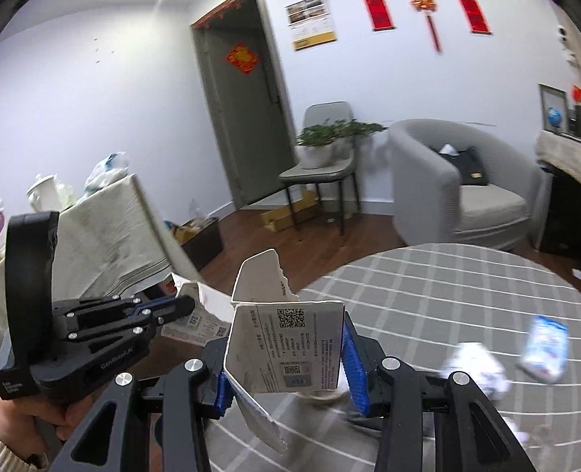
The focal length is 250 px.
Question: The checked table at (x=451, y=288) is it farther from camera than the point at (x=187, y=113)?
Answer: No.

Question: Checking: how far is the point at (x=269, y=98) from my camera right now?
Answer: Around 2.40 m.

Question: What's the range from the camera to the point at (x=366, y=65)?
Answer: Around 1.22 m.

Question: Looking at this photo, what's the depth of the point at (x=349, y=242)?
Answer: Around 1.42 m.

Question: Which sits closer to the camera, the point at (x=250, y=207) or the point at (x=435, y=87), in this frame?
Answer: The point at (x=435, y=87).

Question: Between the point at (x=291, y=53) and the checked table at (x=451, y=288), what's the distance?
Answer: Around 1.83 m.

Question: Say the depth of the point at (x=291, y=53).
Answer: Around 1.41 m.

